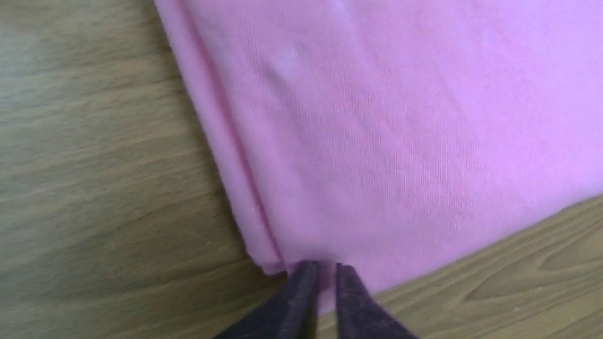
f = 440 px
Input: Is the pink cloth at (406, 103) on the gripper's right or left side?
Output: For the pink cloth at (406, 103), it's right.
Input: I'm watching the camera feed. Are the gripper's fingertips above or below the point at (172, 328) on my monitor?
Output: The gripper's fingertips appear above the point at (172, 328) in the photo.
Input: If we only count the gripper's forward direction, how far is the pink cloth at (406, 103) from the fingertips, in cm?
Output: That'd be 4.3 centimetres.
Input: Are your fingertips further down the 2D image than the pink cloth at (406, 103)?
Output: Yes.
